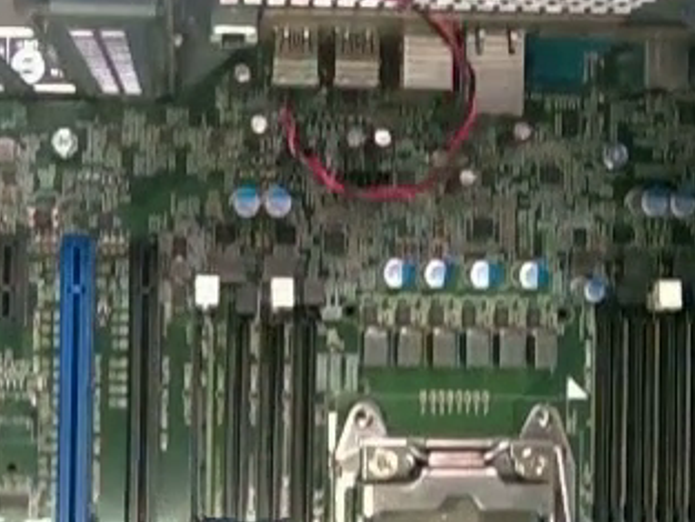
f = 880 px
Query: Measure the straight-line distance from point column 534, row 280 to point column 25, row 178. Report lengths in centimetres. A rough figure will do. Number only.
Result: 16
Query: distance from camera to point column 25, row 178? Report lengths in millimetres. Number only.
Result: 258
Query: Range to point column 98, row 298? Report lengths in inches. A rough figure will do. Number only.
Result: 10
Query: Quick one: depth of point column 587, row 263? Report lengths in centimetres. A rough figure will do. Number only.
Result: 29
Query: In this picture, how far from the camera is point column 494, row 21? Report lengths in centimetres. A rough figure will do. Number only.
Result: 25
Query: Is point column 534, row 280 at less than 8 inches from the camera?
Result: No.
